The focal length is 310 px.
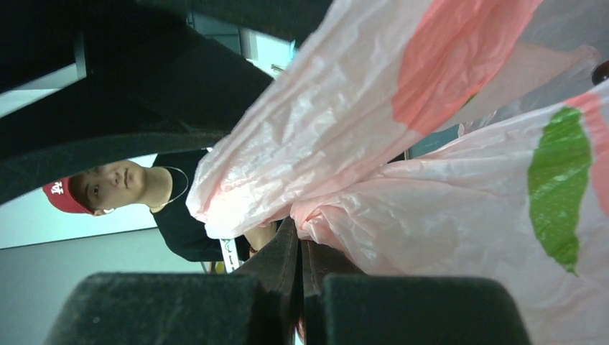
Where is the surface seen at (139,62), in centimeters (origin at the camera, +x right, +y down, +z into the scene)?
(-6.1, -4.2, 11.4)

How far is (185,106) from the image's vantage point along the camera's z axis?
4.41 inches

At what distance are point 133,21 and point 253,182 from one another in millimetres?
70

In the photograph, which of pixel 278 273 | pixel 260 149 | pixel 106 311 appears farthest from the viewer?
pixel 260 149

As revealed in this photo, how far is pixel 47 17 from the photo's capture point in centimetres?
8.0

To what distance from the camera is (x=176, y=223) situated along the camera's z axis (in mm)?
937

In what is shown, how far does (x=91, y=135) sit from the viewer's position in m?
0.093

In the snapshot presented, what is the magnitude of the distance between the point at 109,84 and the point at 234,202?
0.190 feet

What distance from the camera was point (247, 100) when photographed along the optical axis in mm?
126

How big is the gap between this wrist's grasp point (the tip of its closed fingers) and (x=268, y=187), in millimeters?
48

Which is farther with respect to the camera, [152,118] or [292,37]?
[152,118]

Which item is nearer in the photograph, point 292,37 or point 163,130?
point 292,37

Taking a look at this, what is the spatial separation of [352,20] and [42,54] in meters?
0.086

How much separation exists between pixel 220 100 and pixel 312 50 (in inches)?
2.00

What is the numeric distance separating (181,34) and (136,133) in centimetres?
5.5

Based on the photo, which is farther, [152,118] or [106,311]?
[152,118]

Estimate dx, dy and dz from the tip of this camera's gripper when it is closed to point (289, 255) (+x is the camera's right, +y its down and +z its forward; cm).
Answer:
(-0.2, 0.4, -6.0)

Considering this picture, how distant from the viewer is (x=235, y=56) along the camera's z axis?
5.40 inches

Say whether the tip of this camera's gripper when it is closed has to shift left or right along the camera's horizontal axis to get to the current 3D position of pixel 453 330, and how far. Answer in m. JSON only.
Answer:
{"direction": "right", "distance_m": 0.016}

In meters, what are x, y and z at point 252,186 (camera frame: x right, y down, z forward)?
(-0.018, 0.004, 0.106)

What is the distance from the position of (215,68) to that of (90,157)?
0.190 ft

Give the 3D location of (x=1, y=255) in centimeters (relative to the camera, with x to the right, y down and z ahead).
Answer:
(-135.1, 35.5, 137.5)

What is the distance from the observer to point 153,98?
10.8 cm

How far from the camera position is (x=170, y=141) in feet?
0.352

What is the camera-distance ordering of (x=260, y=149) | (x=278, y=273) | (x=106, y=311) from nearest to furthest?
(x=106, y=311) → (x=278, y=273) → (x=260, y=149)

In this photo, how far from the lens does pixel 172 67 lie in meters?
0.119
